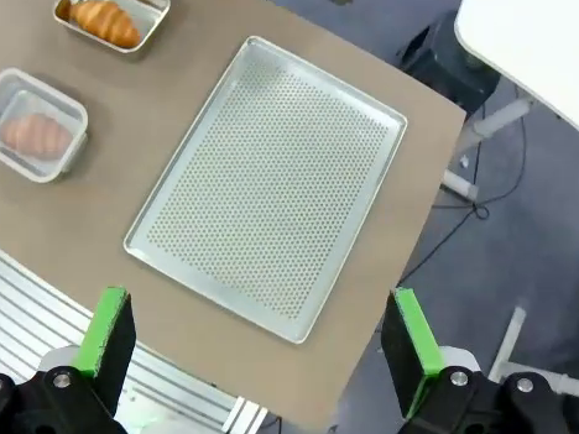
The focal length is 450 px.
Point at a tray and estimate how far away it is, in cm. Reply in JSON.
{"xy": [269, 183], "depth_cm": 68.8}
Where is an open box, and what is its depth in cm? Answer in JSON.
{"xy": [110, 6], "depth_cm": 68.6}
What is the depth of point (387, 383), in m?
1.49
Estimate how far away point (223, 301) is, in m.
0.64
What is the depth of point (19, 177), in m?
0.66
